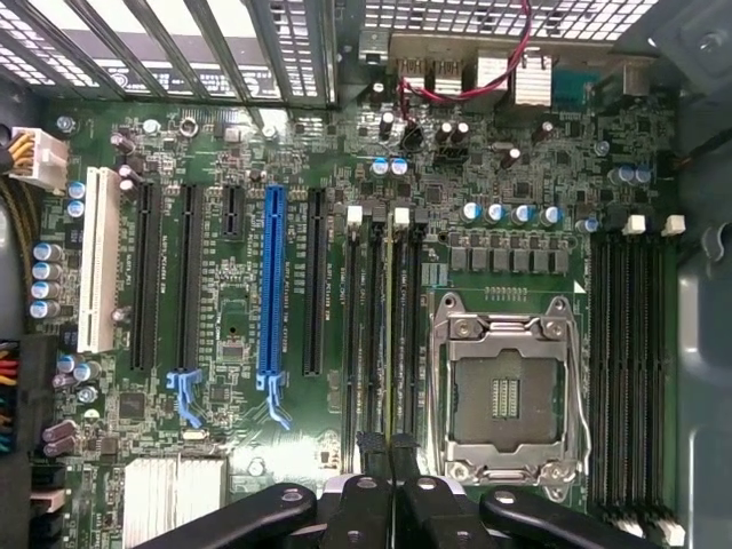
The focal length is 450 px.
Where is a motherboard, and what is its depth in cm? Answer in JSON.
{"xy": [293, 285], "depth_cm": 22.3}
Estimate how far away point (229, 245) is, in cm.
22.2
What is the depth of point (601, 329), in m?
0.225
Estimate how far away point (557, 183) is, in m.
0.231
